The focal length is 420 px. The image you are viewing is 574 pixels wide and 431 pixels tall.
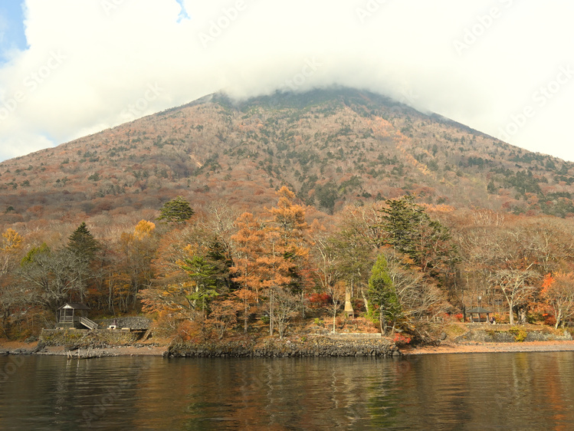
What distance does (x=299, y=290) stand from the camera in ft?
159

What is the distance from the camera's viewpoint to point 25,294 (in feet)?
199

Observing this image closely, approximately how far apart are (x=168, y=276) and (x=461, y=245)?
42.2 metres

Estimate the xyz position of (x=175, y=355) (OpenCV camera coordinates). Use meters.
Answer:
(-11.61, 14.78, 45.32)

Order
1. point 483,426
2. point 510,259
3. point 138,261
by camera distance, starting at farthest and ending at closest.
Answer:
point 138,261 → point 510,259 → point 483,426

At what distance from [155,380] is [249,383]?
6.54 m

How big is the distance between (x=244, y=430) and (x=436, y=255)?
4596cm

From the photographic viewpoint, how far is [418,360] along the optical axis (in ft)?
120

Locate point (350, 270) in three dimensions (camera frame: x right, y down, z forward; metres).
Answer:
(7.66, 6.58, 49.66)

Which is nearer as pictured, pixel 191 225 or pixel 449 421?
pixel 449 421

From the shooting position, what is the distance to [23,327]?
62.0 m

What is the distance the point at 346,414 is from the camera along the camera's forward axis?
1643 cm

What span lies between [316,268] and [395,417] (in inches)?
1564

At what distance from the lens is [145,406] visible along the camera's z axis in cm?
1927

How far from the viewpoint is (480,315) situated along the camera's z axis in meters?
55.9

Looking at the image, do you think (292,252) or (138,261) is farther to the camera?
(138,261)

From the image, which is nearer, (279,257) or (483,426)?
(483,426)

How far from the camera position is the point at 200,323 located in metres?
45.9

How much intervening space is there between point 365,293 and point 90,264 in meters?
42.1

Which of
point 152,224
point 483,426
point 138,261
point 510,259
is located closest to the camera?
point 483,426

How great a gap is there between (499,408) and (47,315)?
60.9m

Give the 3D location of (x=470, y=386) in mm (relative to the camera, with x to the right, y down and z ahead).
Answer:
(10099, 9413, 22344)

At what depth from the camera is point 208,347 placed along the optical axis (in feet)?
147
